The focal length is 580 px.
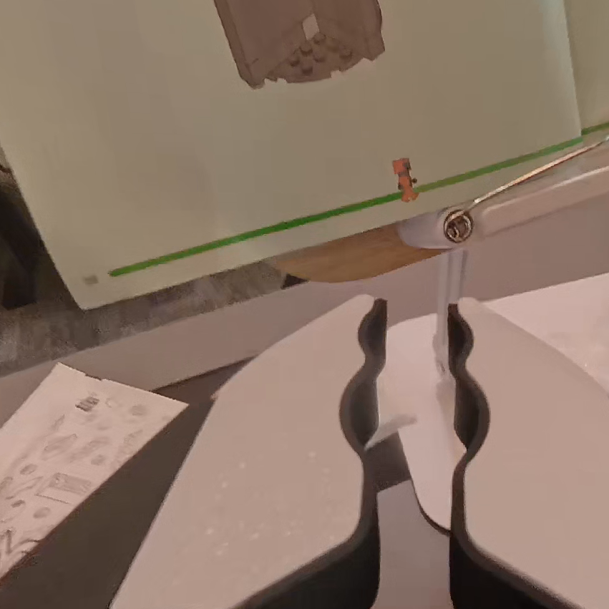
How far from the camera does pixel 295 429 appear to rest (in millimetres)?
88

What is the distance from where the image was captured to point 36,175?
0.637ft

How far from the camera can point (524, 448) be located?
3.09 inches

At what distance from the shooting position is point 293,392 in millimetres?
96

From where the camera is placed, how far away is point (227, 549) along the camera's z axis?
70mm
